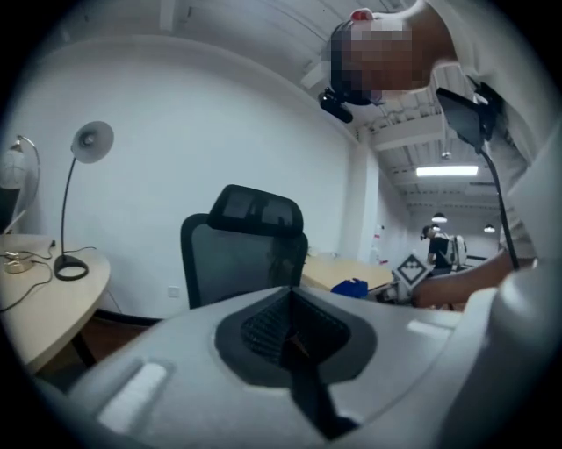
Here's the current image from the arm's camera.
which of point 194,224 and point 252,124 does the camera see from farther away
(a) point 194,224
(b) point 252,124
b

Is the separation between the chair at 246,255 and the camera under 20 cm?
(a) No
(b) Yes
a

How far back from the lens is point 299,153?
(a) 178.9 cm
(b) 110.9 cm
b

Report the depth value at point 340,166.
(a) 140.5 cm
(b) 393.0 cm
(c) 235.0 cm
(d) 84.0 cm
a

Could you estimate how far point 312,200 is from the camera?
(a) 57.3 cm
(b) 27.0 cm
(c) 12.8 cm
(d) 121.2 cm
d

